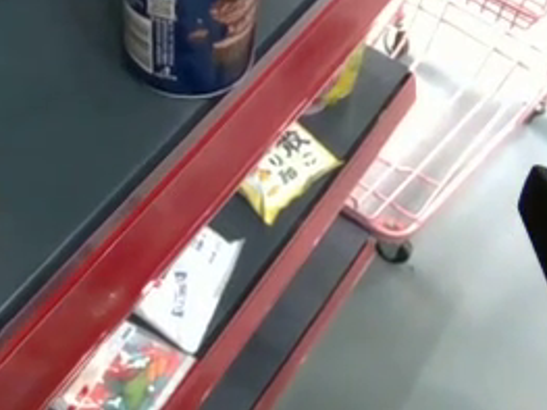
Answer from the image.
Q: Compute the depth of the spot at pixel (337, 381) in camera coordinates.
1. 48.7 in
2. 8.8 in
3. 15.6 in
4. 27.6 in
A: 1
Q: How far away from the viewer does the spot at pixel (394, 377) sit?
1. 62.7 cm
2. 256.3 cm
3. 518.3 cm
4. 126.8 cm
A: 4
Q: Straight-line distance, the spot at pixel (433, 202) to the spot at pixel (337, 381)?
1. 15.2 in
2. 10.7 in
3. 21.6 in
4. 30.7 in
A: 1
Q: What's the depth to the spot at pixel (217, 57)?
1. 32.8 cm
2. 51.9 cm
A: 1
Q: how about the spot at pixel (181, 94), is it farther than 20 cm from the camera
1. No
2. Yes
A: 2
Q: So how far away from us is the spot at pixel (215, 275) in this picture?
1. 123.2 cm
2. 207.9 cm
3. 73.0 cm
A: 3
